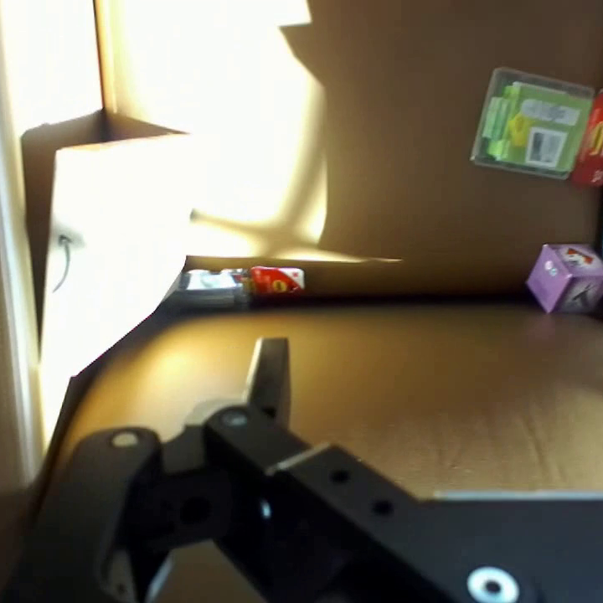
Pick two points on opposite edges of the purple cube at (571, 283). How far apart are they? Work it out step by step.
Real size ≈ 8.1 cm
Edge pixels: (571, 244), (571, 311)
Apparent size = 311 − 244 = 67 px
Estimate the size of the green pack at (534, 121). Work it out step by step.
Real size ≈ 10.0 cm
Edge pixels: (522, 172), (545, 77)
Apparent size = √((545 − 522)² + (172 − 77)²) = 98 px
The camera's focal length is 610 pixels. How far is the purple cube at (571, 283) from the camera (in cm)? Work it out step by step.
Depth = focal length × real size ÷ apparent size = 610 × 8.1 ÷ 67 = 73.7 cm
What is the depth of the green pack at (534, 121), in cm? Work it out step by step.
Depth = focal length × real size ÷ apparent size = 610 × 10.0 ÷ 98 = 62.2 cm
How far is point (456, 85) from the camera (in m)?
0.64
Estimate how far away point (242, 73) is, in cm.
61.4
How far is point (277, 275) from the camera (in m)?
0.69
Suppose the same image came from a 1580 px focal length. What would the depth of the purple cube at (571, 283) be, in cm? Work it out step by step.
Depth = focal length × real size ÷ apparent size = 1580 × 8.1 ÷ 67 = 191.0 cm
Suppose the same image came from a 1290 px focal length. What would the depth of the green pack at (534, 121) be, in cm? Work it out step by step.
Depth = focal length × real size ÷ apparent size = 1290 × 10.0 ÷ 98 = 131.6 cm
